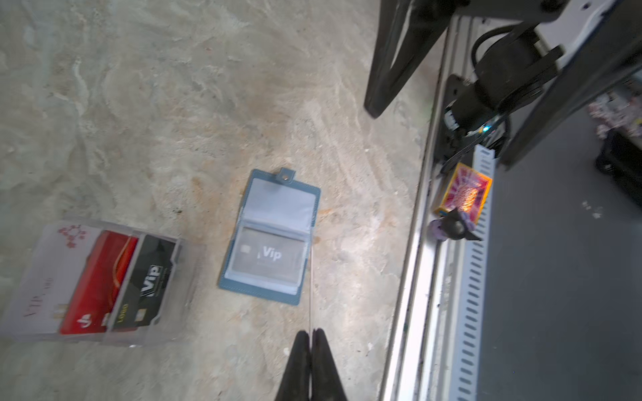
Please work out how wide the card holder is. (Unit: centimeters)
10.1 centimeters
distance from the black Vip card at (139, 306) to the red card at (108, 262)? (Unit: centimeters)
5.2 centimeters
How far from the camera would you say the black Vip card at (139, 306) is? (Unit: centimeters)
23.1 centimeters
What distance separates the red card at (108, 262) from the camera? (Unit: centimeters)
22.0 centimeters
